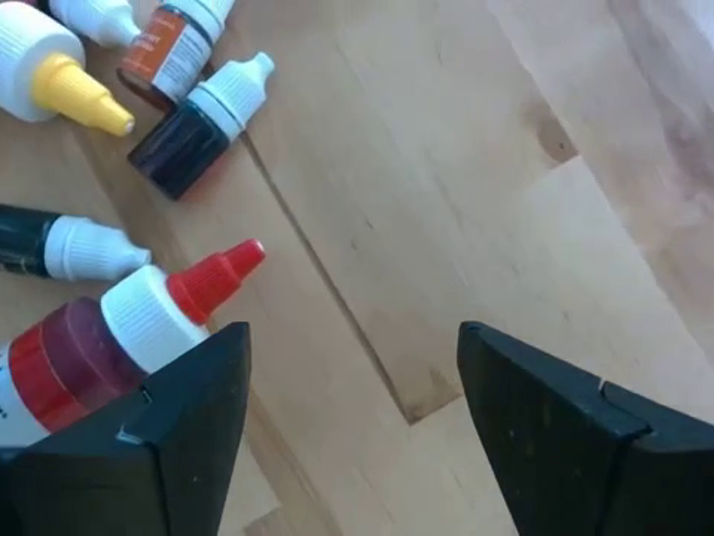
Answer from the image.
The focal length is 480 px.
depth from camera for the spot at pixel <543, 261>

Approximately 15.2 centimetres.

What's the z-distance of the spot at pixel <621, 487> from the camera?

Approximately 6.2 centimetres.

Please give distance of the spot at pixel <543, 261> from the spot at pixel <286, 499>.

Approximately 10.5 centimetres.

Which one's nearer, the spot at pixel <286, 499> or the spot at pixel <493, 332>?

The spot at pixel <493, 332>.

